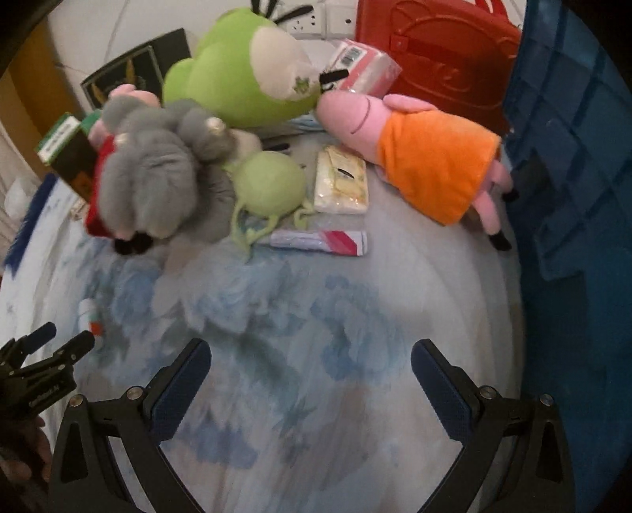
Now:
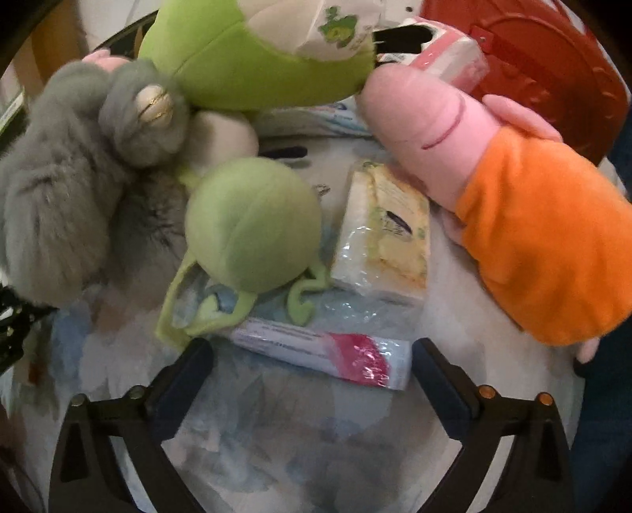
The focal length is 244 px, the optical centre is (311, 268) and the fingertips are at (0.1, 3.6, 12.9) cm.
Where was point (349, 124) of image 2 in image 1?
[311, 124]
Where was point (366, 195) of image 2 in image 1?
[326, 162]
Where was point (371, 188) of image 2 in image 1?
[328, 158]
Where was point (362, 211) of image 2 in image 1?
[325, 171]
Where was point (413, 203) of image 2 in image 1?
[353, 163]
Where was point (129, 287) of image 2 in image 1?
[199, 229]
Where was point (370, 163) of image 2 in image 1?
[326, 146]
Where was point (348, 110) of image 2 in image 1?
[310, 114]
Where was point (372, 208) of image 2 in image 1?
[330, 169]
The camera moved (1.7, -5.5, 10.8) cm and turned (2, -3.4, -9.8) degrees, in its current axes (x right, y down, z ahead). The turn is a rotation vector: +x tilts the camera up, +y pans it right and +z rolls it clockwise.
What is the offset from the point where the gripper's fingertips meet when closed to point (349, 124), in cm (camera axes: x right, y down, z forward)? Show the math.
Same point in image 1: (311, 124)
Lens distortion: too large to triangulate
Depth by eye ≈ 18.5 cm
Right of the camera ≈ 3.4 cm
Down from the camera ≈ -12.6 cm
Offset = (right, down, depth) - fingertips = (3.4, -12.6, 18.5) - (0.1, 3.6, 12.9) = (3.3, -16.2, 5.6) cm
Between the fingers? no
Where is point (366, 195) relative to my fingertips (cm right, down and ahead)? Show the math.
Same point in image 1: (326, 162)
Lens distortion: too large to triangulate
Depth by eye ≈ 13.8 cm
Right of the camera ≈ 3.3 cm
Down from the camera ≈ -4.4 cm
Offset = (right, down, depth) - fingertips = (3.3, -4.4, 13.8) - (0.1, 3.6, 12.9) = (3.2, -8.0, 0.9) cm
Between the fingers? no
